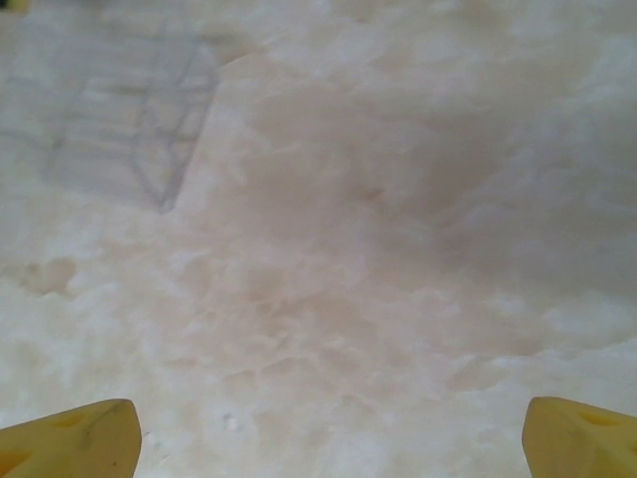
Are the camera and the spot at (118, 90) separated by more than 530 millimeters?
No.
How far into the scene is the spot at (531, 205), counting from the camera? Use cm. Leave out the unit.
23.7
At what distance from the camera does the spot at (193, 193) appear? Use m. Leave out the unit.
0.287
